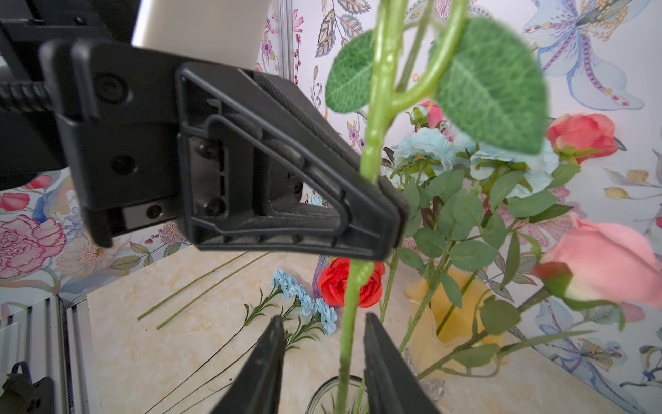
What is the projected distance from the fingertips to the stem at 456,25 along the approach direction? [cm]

0.6 cm

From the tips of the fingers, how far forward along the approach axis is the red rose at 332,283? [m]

0.148 m

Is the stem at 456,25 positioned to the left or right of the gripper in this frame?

right

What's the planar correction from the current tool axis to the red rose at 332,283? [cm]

0.9 cm right, then 12.6 cm down

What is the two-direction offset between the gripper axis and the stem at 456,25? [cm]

3.2 cm right, then 9.8 cm up

